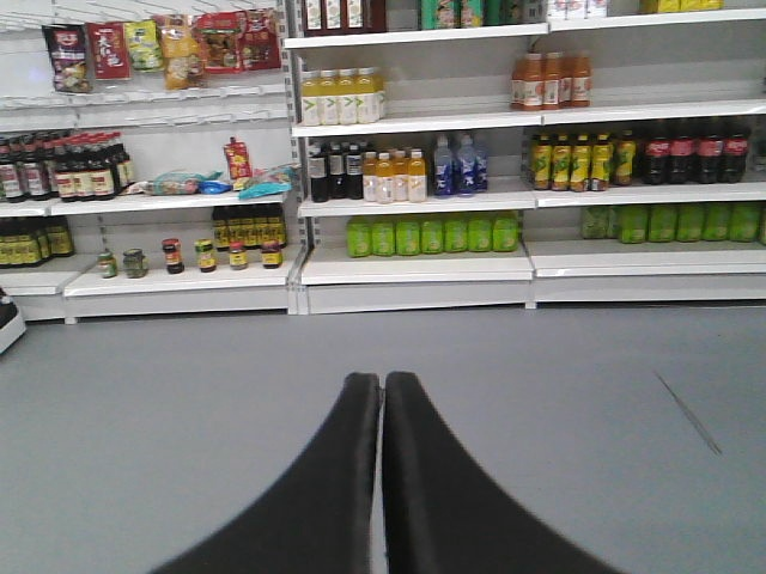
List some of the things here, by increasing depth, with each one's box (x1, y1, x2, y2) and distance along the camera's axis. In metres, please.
- orange juice bottle: [523, 54, 545, 111]; 2.024 m
- white shelf: [533, 173, 766, 208]; 2.027 m
- small jar: [98, 250, 117, 279]; 2.061 m
- white shelf: [298, 177, 536, 218]; 2.201 m
- teal snack bag: [703, 202, 731, 240]; 2.202 m
- teal snack bag: [729, 202, 761, 243]; 2.206 m
- teal snack bag: [676, 203, 705, 243]; 2.208 m
- teal snack bag: [648, 204, 677, 243]; 2.214 m
- white shelf: [525, 239, 766, 277]; 2.222 m
- red snack bag: [86, 23, 132, 80]; 2.250 m
- small jar: [261, 240, 282, 269]; 2.310 m
- white shelf: [300, 246, 533, 286]; 2.313 m
- small jar: [229, 242, 248, 270]; 2.336 m
- white shelf: [65, 246, 300, 299]; 2.346 m
- small jar: [162, 238, 184, 274]; 2.361 m
- small jar: [195, 239, 217, 273]; 2.362 m
- small jar: [123, 249, 148, 279]; 2.378 m

